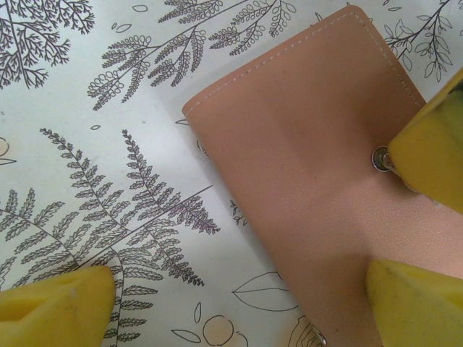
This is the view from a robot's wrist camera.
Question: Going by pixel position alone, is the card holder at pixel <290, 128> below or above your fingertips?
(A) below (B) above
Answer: B

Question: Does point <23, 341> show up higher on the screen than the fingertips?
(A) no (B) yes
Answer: A

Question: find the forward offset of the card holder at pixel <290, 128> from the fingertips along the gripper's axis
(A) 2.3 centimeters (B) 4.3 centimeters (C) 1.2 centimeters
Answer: A

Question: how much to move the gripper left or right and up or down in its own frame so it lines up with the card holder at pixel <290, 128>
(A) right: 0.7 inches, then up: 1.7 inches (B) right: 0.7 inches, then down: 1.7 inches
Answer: A

